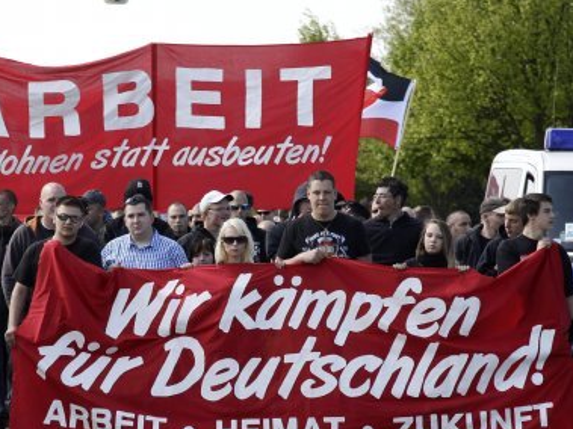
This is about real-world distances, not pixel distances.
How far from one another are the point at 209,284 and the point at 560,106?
132ft

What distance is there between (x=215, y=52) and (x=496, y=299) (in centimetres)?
568

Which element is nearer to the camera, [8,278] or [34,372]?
[34,372]

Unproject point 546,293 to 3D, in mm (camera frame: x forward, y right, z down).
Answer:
(12973, 1651, 504)

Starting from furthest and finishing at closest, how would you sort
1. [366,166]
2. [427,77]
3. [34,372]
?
[366,166], [427,77], [34,372]

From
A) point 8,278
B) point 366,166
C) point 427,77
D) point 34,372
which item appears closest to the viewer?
point 34,372

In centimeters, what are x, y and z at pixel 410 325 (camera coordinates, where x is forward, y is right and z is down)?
(1302, 79, 71)

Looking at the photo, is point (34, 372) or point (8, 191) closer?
point (34, 372)

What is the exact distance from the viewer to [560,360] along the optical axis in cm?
1293

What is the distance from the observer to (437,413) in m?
12.8

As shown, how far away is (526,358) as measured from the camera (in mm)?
12924

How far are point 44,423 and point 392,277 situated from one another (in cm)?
240

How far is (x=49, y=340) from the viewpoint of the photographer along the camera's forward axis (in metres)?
12.8

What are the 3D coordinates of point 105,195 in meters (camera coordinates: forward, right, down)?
(17.47, -1.56, -0.16)

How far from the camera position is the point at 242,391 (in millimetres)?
12817

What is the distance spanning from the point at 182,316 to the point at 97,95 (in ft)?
16.9

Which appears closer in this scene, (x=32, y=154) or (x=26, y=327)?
(x=26, y=327)

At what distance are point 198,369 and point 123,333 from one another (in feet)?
1.75

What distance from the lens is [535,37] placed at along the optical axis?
2086 inches

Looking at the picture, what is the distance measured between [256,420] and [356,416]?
63 cm

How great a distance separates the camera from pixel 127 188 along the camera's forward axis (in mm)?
16617

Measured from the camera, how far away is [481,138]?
179ft

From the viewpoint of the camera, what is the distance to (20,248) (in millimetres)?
15059
